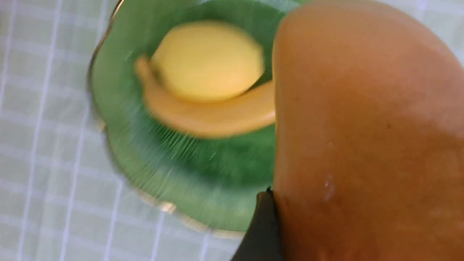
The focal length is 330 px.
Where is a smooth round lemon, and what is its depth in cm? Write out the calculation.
Pixel: (208, 58)
Edges: (203, 21), (211, 101)
Size in pixels = sqrt((211 - 203)^2 + (101 - 21)^2) = 80 px
Actual size ≈ 6.4 cm
Distance = focal length * actual size / size in pixels = 330 * 6.4 / 80 = 26.4 cm
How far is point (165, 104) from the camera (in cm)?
27.0
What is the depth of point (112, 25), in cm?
29.3
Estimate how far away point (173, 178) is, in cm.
31.5
